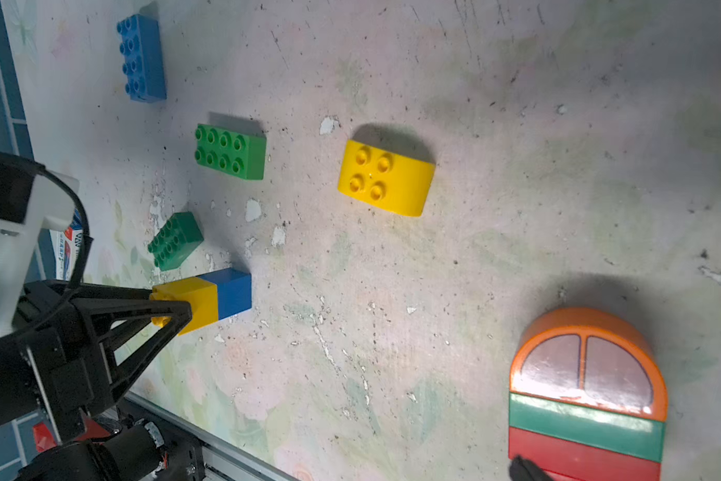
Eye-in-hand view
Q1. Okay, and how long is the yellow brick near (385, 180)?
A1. 58 mm

